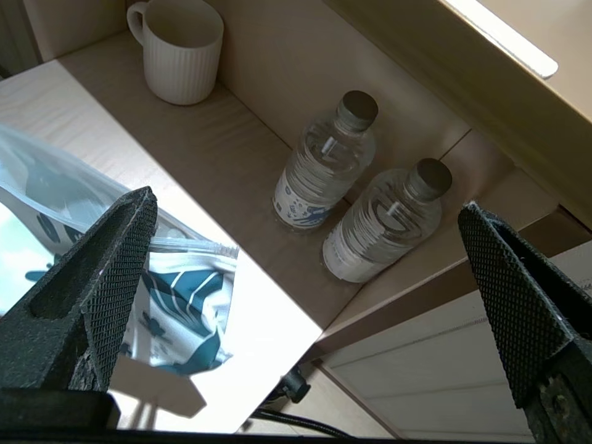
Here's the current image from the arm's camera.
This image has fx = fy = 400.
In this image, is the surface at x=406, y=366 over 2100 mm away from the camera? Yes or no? No
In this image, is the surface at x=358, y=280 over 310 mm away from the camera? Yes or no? Yes
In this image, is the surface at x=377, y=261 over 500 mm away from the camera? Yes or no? No
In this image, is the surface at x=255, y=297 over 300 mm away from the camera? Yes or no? Yes
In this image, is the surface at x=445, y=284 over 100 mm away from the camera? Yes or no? Yes
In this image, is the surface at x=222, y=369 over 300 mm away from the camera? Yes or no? Yes
